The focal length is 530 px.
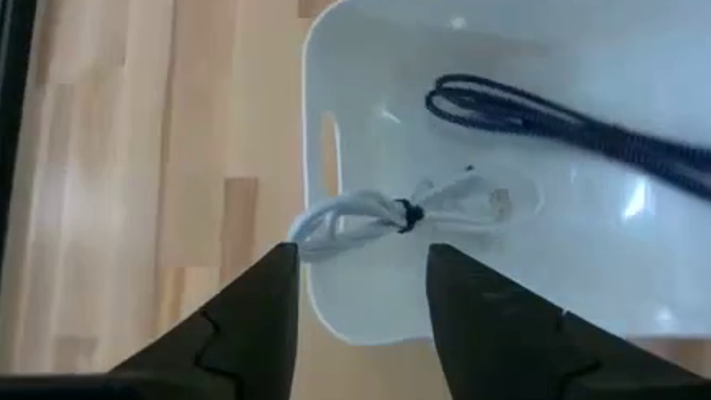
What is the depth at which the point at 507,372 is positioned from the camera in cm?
7.4

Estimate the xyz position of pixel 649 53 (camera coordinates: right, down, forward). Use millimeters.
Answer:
(133, -67, 247)

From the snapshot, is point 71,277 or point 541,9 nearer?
point 541,9

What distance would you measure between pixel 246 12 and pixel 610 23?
0.206 metres

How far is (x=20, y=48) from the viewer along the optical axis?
38.4 centimetres

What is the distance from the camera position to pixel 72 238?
1.152ft

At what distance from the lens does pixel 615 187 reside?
0.807 ft

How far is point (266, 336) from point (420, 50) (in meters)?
0.208

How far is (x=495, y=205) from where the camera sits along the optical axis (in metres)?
0.258

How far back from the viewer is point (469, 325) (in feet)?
0.280

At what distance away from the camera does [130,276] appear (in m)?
0.331

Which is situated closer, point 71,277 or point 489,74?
point 489,74

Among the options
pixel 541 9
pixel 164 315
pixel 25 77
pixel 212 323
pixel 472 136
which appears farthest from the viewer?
pixel 25 77

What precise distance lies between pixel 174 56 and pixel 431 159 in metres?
0.190

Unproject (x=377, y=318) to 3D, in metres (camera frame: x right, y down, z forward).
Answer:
(0.009, 0.050, 0.227)

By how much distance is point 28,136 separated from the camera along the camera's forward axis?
37.7 centimetres

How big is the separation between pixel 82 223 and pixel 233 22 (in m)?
0.170
